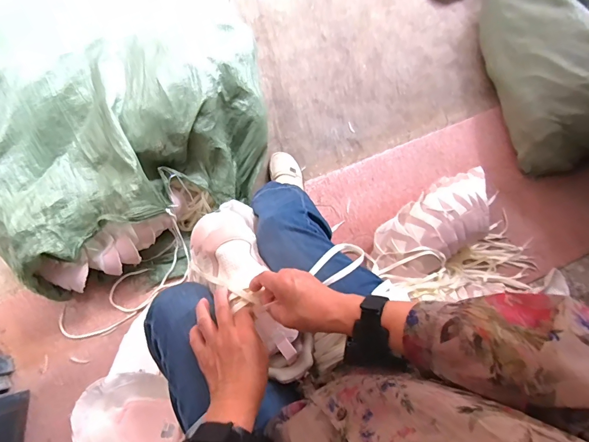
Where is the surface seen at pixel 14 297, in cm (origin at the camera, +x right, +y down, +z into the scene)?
(-68.5, 18.7, 86.5)

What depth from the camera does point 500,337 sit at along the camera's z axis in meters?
0.292

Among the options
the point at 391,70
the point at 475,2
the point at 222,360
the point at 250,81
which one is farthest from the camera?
the point at 475,2

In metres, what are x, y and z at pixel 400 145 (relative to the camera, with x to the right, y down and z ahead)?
(0.322, -0.230, 1.071)

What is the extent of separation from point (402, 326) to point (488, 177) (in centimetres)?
89.5

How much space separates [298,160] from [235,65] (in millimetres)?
326

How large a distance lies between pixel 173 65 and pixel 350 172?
53.6 centimetres

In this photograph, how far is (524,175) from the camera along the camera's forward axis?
3.520ft

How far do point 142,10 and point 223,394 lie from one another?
96.6 cm

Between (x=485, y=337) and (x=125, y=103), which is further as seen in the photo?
(x=125, y=103)

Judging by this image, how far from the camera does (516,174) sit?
106.6 centimetres

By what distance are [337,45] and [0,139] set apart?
99.0 centimetres

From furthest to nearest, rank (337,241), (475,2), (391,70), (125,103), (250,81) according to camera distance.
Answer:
(475,2), (391,70), (337,241), (250,81), (125,103)

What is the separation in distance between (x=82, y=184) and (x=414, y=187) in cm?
85.7

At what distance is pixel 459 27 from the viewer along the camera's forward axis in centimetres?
126.3

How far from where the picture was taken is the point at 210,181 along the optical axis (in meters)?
0.864

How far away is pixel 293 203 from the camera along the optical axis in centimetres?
61.8

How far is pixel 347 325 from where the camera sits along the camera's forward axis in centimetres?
36.4

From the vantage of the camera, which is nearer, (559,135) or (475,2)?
(559,135)

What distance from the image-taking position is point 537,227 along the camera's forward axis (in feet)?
3.362

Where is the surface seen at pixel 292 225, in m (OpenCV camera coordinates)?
(-0.003, 0.007, 0.533)

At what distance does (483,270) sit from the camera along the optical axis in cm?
96.5
